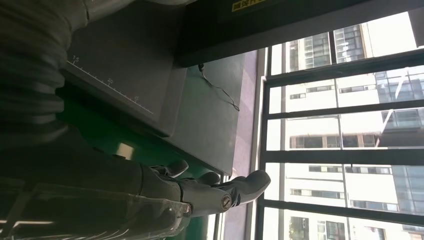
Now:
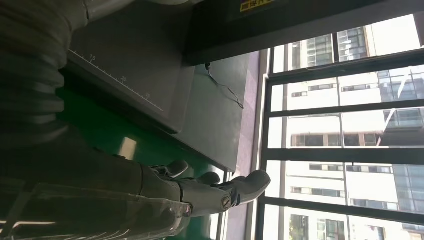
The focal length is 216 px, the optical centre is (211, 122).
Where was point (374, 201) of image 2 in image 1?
[373, 202]
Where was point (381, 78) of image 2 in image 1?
[379, 79]
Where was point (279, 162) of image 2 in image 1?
[278, 164]
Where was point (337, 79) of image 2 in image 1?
[335, 80]
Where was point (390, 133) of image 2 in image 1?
[389, 134]
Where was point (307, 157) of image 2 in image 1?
[306, 159]
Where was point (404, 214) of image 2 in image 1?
[404, 215]
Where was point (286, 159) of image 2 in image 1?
[285, 161]
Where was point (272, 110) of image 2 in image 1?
[270, 112]
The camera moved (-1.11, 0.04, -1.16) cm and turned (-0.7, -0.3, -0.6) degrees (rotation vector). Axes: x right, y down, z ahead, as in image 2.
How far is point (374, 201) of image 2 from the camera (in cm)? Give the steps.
Match in image 1: (373, 202)
Lens distortion: small
Without the rotation = (373, 202) rotated by (0.7, 0.3, 0.6) degrees = (373, 201)
Shift in x = 373 - 374 = -1 px, too small to triangulate
Depth ≈ 186.3 cm
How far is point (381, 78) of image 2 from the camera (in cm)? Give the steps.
Match in image 1: (379, 79)
Lens distortion: small
Without the rotation = (379, 79) rotated by (0.7, 0.3, 0.6) degrees = (382, 78)
Shift in x = 382 - 381 = 1 px, too small to triangulate
Depth ≈ 216.7 cm
